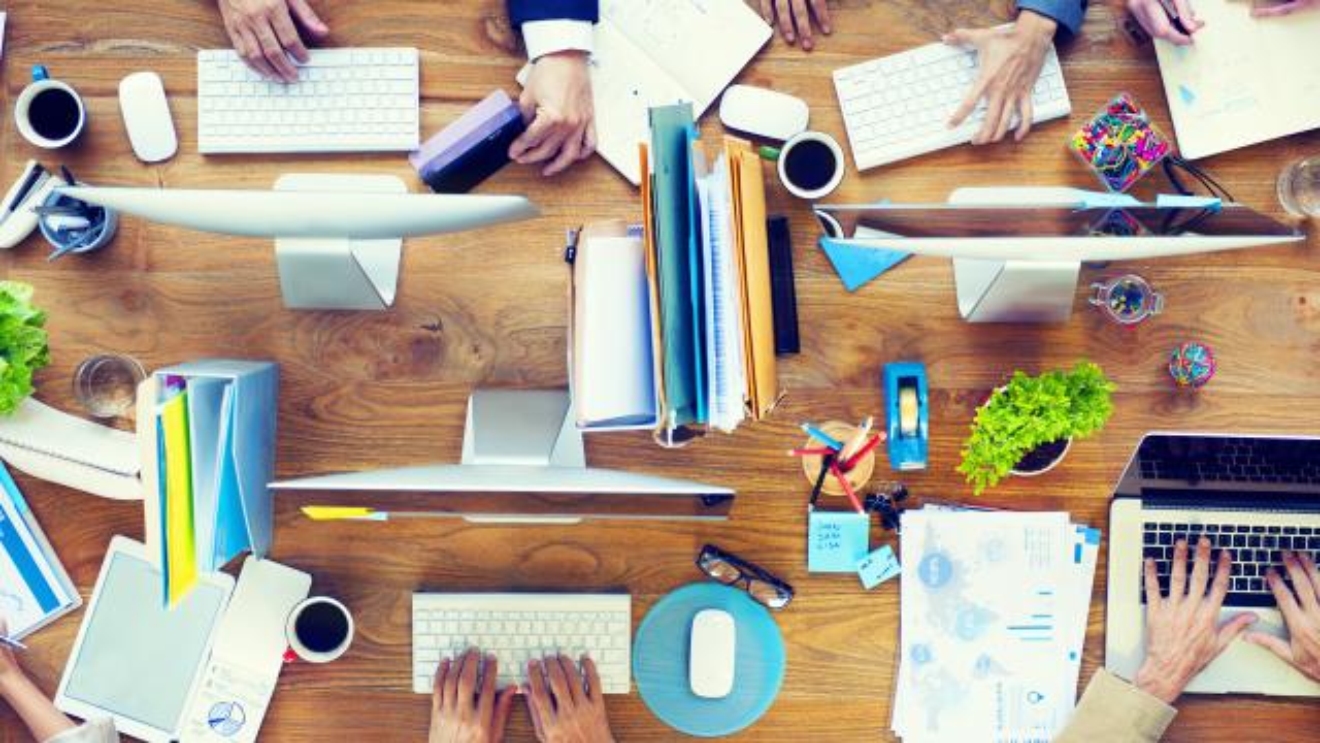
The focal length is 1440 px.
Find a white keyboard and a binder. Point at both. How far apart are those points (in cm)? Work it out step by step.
White keyboard: at (925, 102), depth ≈ 177.2 cm
Binder: at (677, 296), depth ≈ 147.8 cm
Difference in the image plane ≈ 39.8 cm
Depth difference = 177.2 - 147.8 = 29.4 cm
Straight-line distance = sqrt(difference in the image plane^2 + depth difference^2) = sqrt(39.8^2 + 29.4^2) = 49.5 cm
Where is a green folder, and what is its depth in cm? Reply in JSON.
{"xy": [679, 261], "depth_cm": 147.7}
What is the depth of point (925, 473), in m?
1.78
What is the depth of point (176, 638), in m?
1.77
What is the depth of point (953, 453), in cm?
178.2
